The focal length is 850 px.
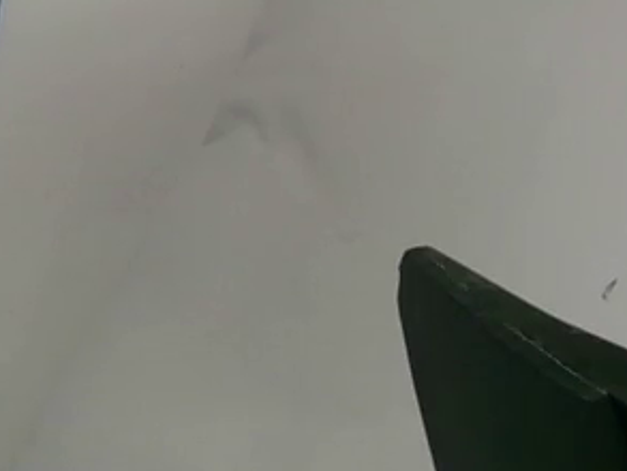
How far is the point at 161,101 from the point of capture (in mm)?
505

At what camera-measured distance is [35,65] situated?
53.0 centimetres

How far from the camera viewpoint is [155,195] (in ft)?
1.597

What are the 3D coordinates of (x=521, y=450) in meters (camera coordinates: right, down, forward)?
(0.023, 0.024, 0.103)

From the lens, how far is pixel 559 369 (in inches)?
3.78

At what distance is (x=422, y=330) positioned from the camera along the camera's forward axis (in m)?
0.141

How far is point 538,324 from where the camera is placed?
0.112 m

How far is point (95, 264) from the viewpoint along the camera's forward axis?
48.1cm

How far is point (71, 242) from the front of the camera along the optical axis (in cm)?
48.8

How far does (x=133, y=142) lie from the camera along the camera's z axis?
50.0cm
